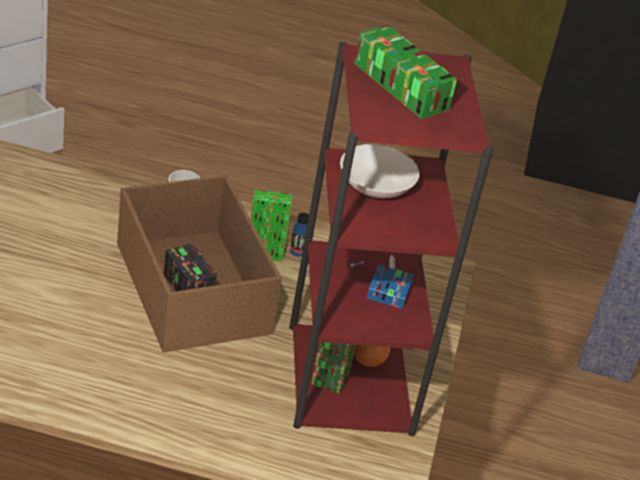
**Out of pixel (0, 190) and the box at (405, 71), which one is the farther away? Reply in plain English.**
Pixel (0, 190) is deeper.

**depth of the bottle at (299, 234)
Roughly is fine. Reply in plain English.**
The camera is 3.3 meters from the bottle at (299, 234).

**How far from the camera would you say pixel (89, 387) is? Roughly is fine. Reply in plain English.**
Depth: 2.9 meters.

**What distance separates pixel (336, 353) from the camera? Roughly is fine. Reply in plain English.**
Depth: 2.9 meters.

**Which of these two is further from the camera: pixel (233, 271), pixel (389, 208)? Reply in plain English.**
That's pixel (233, 271).

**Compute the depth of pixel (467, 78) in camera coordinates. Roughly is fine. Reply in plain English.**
Its depth is about 2.7 meters.

